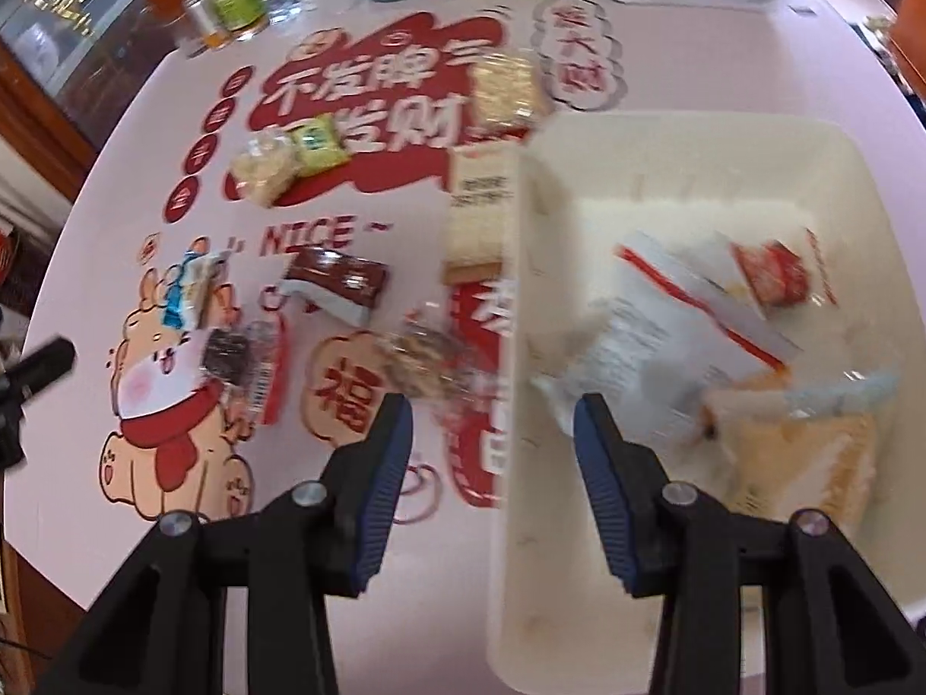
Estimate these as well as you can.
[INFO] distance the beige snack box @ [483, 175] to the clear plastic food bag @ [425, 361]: 15.6 cm.
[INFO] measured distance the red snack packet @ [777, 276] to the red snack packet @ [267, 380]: 36.8 cm.
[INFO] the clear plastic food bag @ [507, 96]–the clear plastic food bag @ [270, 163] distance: 22.4 cm.
